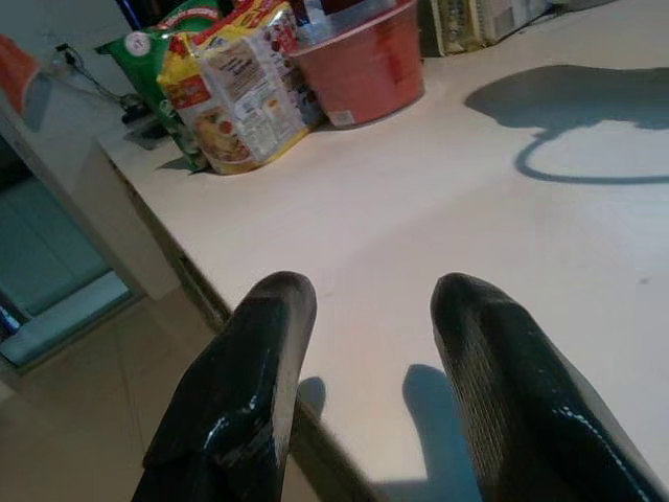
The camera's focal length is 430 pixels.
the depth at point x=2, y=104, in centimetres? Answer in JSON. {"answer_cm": 144.8}
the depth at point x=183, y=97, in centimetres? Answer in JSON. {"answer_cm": 42.2}
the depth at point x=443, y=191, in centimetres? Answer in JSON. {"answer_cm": 25.6}
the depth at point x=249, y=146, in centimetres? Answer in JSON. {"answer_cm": 43.1}
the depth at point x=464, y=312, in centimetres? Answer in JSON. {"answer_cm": 8.3}
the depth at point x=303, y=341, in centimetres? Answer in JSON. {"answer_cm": 9.7}
